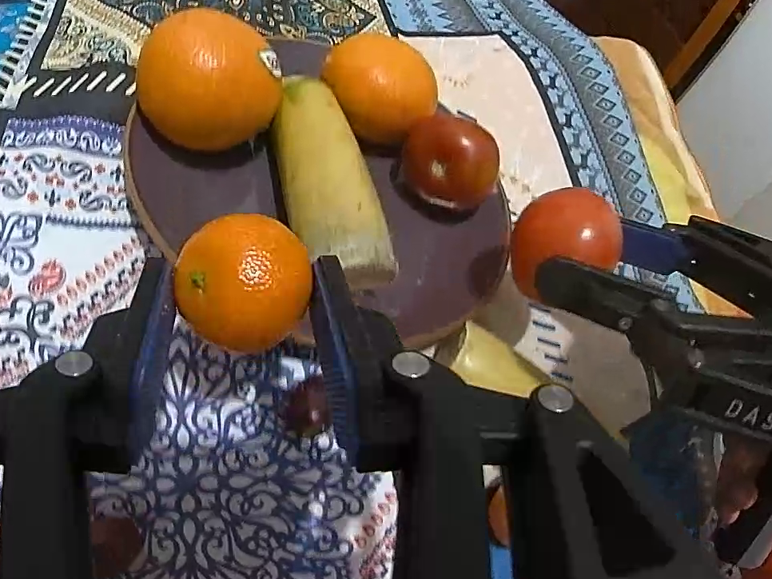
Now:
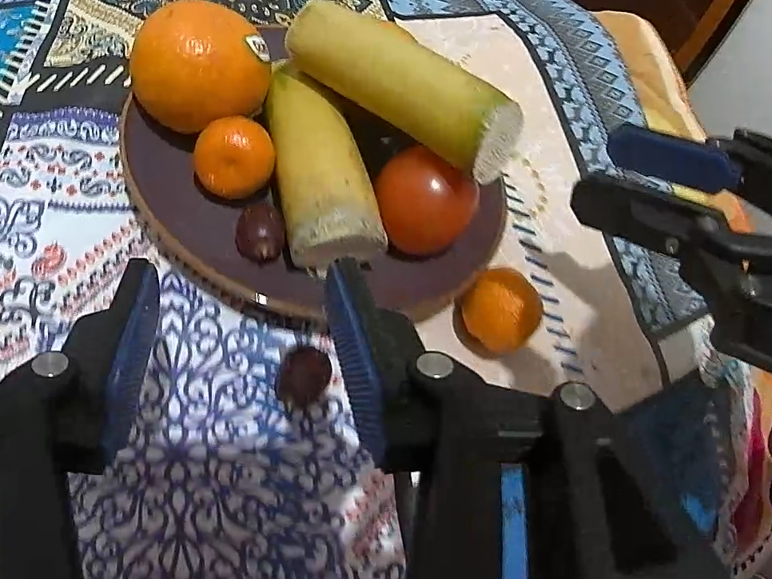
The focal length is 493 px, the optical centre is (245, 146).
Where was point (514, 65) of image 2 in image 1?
[516, 88]
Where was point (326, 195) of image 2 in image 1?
[338, 220]
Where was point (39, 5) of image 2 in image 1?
[35, 3]
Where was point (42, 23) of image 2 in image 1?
[39, 22]
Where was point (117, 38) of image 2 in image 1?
[118, 43]
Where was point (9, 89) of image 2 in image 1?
[4, 91]
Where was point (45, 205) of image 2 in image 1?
[42, 219]
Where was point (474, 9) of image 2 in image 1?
[476, 28]
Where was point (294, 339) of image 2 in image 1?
[302, 368]
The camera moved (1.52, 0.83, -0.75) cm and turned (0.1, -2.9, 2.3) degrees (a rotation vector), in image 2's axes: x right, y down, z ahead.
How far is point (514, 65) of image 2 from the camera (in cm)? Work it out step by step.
In image 1: (516, 88)
Lens distortion: too large to triangulate
Estimated depth ≈ 29.9 cm
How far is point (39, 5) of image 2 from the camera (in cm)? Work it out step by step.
In image 1: (35, 3)
Lens distortion: too large to triangulate
Estimated depth ≈ 31.2 cm
